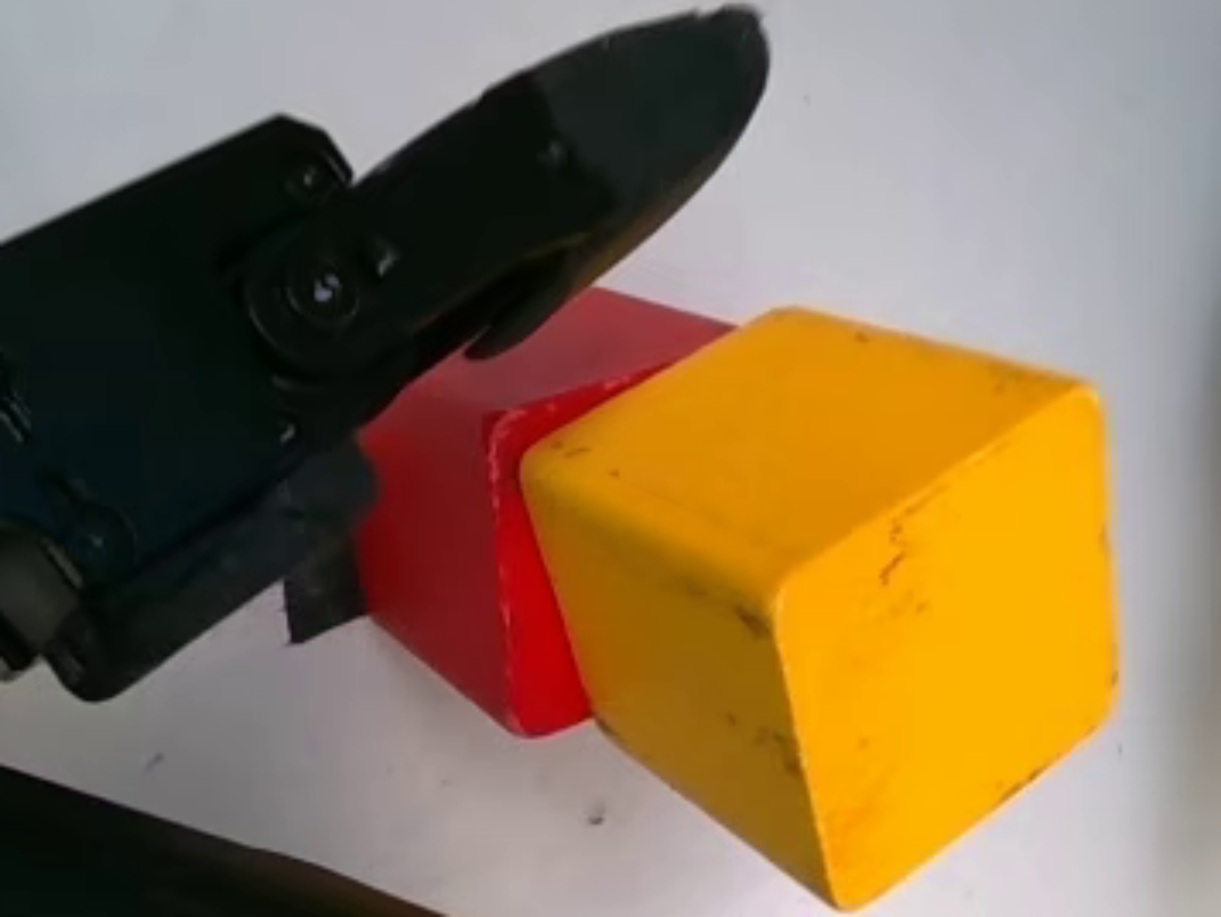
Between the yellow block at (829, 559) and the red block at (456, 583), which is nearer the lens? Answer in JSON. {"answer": "yellow block"}
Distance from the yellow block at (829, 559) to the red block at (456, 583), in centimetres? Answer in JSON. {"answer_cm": 6.6}
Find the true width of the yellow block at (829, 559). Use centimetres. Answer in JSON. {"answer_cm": 6.8}
